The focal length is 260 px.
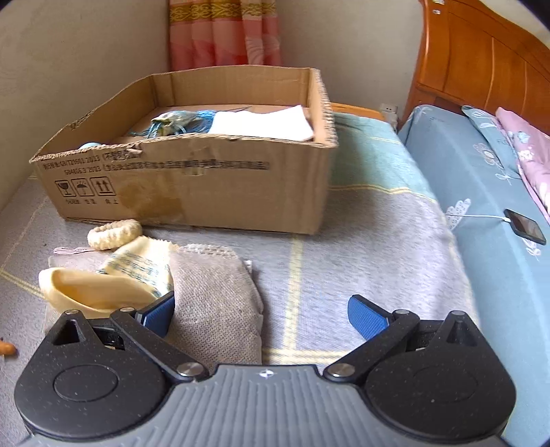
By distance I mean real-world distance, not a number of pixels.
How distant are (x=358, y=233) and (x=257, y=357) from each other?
4.97 inches

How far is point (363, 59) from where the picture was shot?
88.0 centimetres

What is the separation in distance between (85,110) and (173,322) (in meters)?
0.514

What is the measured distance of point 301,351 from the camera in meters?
0.138

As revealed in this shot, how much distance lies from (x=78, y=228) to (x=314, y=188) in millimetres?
215

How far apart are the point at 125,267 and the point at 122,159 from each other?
0.071 metres

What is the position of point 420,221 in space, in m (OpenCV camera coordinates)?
(0.135, -0.013, 0.196)

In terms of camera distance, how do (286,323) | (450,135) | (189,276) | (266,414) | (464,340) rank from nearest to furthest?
(266,414)
(464,340)
(189,276)
(286,323)
(450,135)

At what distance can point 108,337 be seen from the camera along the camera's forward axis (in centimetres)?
7.8

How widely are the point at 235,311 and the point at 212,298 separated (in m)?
0.013

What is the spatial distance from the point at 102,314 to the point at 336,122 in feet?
1.133

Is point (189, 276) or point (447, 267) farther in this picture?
point (447, 267)

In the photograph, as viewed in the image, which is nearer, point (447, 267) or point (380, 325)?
point (380, 325)

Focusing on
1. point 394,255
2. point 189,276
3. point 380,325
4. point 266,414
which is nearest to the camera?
point 266,414

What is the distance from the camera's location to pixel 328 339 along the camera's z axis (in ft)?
0.467

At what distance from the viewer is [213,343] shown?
0.363 feet

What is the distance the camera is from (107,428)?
32mm

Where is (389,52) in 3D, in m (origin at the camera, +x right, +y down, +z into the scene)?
(0.548, -0.821, 0.826)

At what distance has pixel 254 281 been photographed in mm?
170

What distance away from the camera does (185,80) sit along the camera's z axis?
0.314 m

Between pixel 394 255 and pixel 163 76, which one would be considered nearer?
pixel 394 255

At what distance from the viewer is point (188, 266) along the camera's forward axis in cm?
13.3

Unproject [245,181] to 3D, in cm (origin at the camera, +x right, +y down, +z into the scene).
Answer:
(-1.3, -3.3, 15.3)
